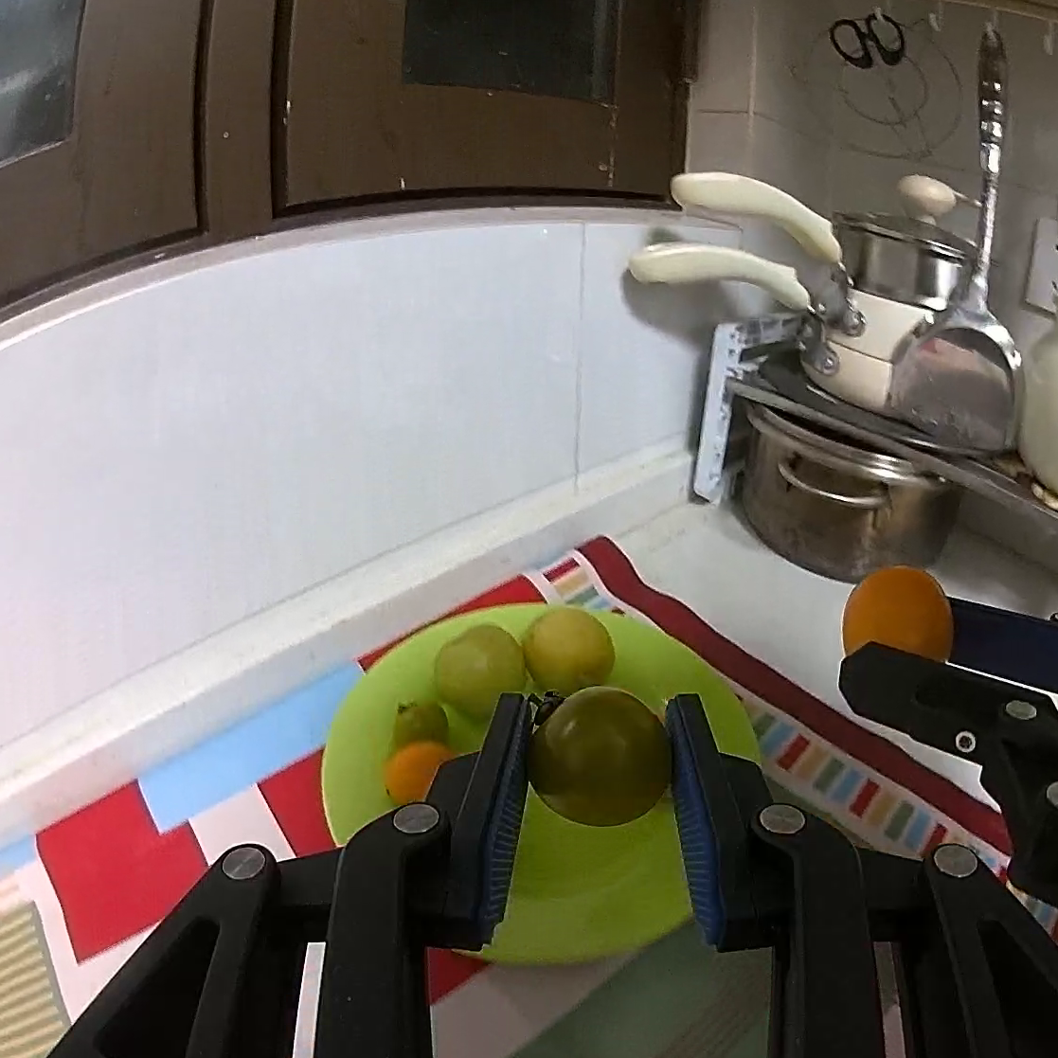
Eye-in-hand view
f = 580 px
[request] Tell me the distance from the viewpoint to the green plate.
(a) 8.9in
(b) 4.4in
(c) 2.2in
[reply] (a)
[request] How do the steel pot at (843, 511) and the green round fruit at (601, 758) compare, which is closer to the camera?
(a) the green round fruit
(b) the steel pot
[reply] (a)
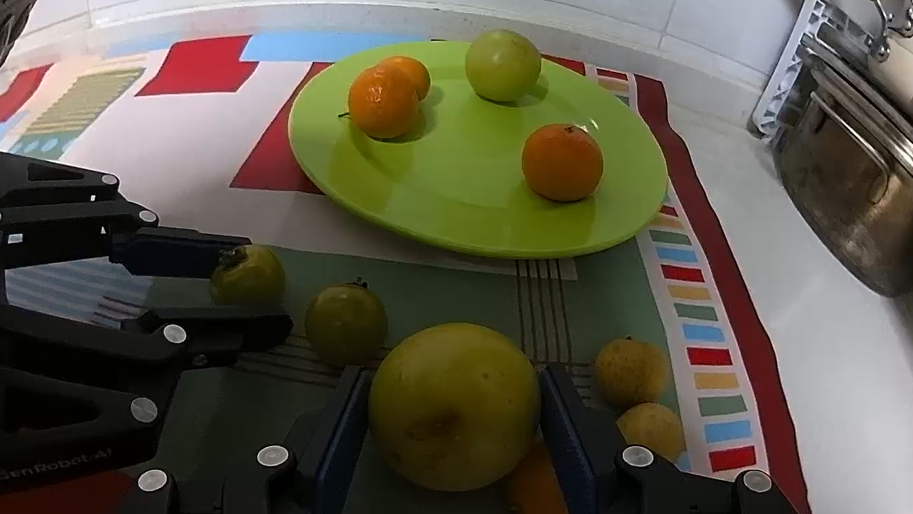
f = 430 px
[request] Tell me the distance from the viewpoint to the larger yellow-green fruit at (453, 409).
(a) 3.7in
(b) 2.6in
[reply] (a)
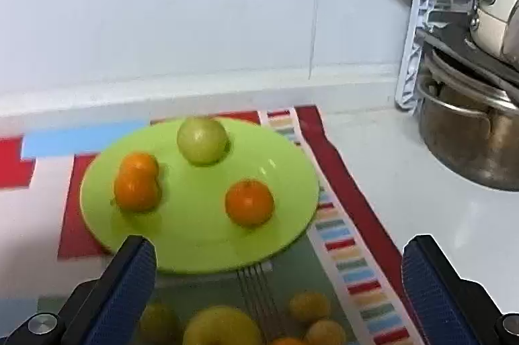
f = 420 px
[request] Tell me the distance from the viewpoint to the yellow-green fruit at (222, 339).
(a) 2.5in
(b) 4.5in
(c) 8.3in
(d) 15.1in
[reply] (c)
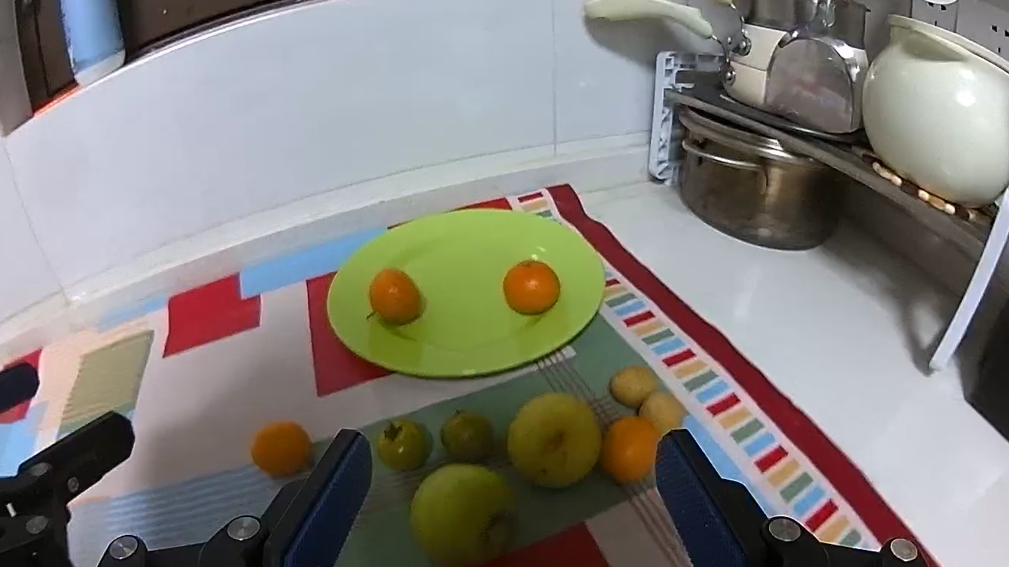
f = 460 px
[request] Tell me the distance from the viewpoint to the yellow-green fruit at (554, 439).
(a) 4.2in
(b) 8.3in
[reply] (b)
